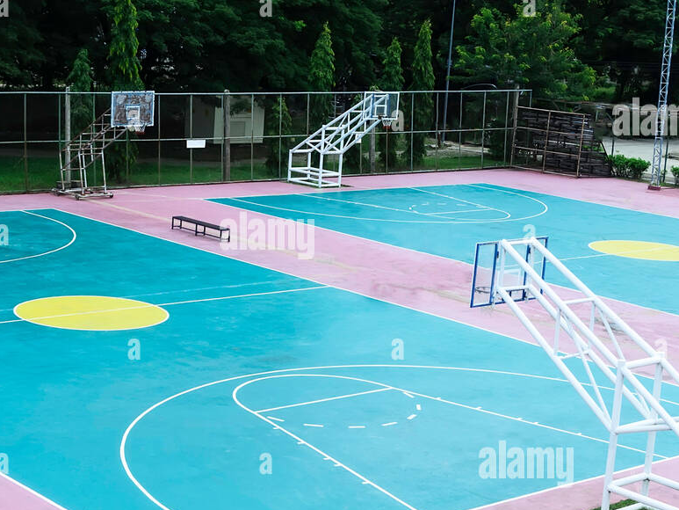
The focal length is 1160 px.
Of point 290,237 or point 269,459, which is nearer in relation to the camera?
point 269,459

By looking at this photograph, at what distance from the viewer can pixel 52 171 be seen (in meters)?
40.3

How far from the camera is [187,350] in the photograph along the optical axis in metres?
20.2

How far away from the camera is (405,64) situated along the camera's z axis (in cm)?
6980

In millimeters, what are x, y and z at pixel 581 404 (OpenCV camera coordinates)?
(3809, 2361, 18482)

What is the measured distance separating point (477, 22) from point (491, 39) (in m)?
3.40

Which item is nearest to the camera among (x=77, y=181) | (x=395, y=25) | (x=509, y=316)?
(x=509, y=316)

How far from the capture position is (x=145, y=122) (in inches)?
1484

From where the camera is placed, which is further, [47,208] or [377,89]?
[377,89]

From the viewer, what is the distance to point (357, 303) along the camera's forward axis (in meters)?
24.7

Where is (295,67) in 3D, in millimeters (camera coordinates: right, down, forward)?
(-2047, -8697, 53906)

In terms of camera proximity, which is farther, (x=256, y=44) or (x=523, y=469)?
(x=256, y=44)

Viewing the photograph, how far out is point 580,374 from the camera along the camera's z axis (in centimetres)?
2048

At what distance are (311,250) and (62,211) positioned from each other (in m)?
9.33

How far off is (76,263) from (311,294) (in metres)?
6.09

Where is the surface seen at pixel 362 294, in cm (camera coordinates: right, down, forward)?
(50, 87, 2569)

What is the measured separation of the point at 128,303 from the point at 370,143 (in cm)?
2537

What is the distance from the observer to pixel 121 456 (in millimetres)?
14936

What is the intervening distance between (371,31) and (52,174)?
2294 centimetres

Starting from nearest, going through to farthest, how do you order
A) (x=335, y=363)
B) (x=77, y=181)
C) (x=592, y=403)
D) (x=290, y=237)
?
(x=592, y=403)
(x=335, y=363)
(x=290, y=237)
(x=77, y=181)

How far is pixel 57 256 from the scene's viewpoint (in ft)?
92.6

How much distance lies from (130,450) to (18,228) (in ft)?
59.5

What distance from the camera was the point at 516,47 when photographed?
55.4 m
